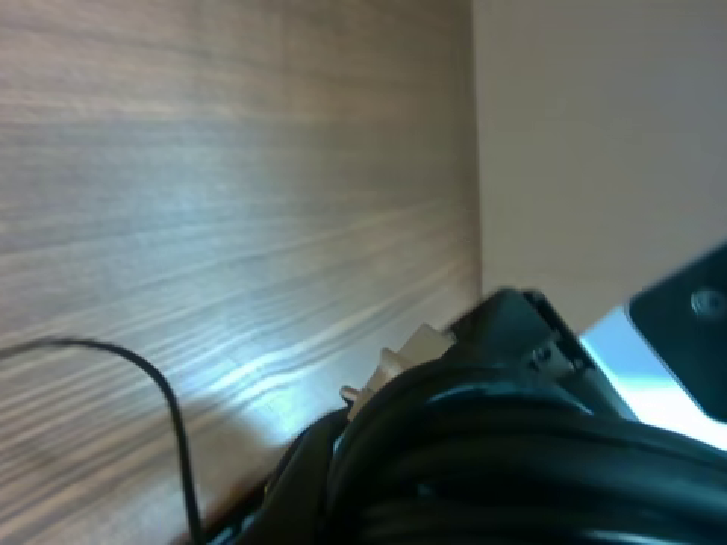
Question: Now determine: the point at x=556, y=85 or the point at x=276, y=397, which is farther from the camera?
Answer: the point at x=556, y=85

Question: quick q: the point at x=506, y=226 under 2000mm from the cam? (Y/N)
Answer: Y

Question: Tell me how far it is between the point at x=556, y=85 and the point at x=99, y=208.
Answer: 700mm

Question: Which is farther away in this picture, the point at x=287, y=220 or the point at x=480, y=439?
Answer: the point at x=287, y=220

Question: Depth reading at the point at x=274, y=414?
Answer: 492mm

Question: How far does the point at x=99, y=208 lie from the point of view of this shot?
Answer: 336mm

